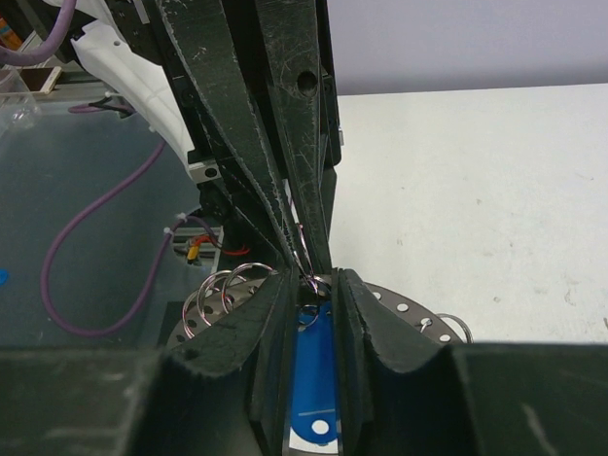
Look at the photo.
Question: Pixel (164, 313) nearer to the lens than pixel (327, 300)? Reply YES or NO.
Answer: NO.

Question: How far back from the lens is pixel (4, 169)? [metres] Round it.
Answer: 0.68 meters.

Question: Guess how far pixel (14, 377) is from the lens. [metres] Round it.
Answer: 0.03 meters.

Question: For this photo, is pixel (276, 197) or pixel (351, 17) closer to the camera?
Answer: Pixel (276, 197).

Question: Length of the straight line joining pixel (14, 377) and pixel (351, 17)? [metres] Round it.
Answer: 0.65 meters.

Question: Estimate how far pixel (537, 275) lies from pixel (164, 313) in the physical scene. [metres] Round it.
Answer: 0.43 meters.

